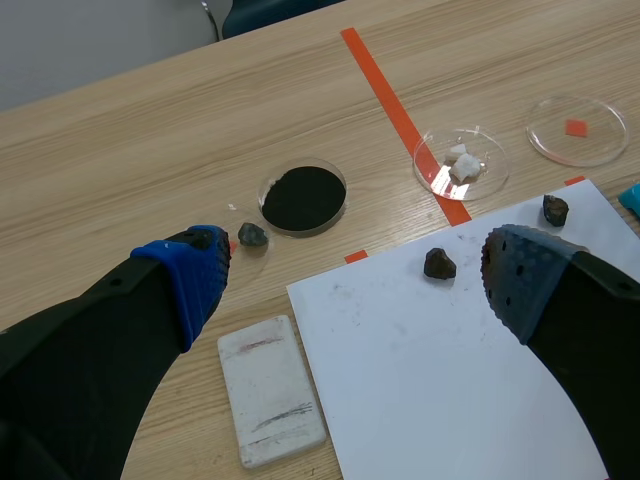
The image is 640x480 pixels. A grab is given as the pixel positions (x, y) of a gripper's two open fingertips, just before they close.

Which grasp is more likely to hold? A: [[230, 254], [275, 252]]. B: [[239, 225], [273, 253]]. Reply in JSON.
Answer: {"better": "B", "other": "slips"}

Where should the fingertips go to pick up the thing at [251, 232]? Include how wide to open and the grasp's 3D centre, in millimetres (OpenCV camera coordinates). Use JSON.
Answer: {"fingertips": [[252, 259], [257, 221]], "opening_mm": 41, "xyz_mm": [-64, -7, 371]}

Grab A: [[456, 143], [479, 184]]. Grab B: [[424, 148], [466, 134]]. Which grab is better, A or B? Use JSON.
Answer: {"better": "A", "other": "misses"}

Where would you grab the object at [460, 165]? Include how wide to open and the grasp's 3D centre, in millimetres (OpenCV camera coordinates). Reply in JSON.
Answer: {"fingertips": [[439, 174], [483, 156]], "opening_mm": 49, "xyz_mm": [135, -79, 383]}

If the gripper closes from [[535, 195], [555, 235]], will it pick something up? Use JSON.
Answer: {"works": true}

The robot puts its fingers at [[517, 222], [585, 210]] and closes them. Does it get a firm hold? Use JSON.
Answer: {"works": true}

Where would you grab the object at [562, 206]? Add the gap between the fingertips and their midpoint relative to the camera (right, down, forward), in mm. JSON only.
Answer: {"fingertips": [[527, 216], [572, 211]], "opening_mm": 38, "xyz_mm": [200, -29, 344]}

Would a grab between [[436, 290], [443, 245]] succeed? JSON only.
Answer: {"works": true}

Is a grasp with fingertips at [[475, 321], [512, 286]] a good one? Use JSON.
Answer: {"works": false, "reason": "misses"}

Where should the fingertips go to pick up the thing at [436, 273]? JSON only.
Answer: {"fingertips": [[412, 259], [469, 276]]}

